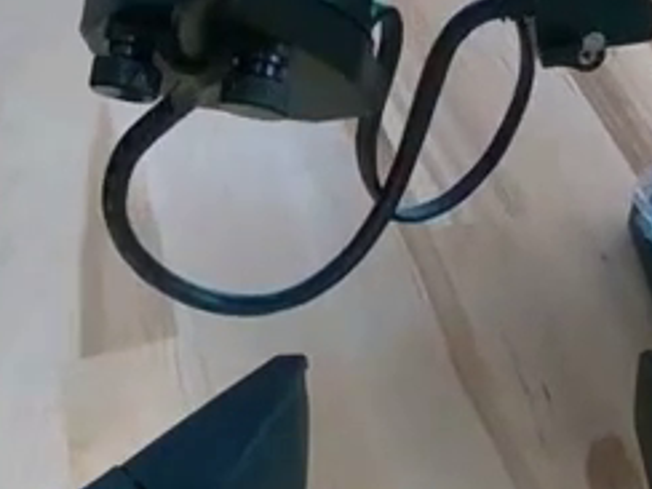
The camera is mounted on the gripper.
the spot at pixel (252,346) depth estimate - 286 millimetres
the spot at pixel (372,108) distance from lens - 199 millimetres
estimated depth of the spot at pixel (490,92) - 357 millimetres
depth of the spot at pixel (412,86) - 359 millimetres
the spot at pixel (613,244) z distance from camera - 309 millimetres
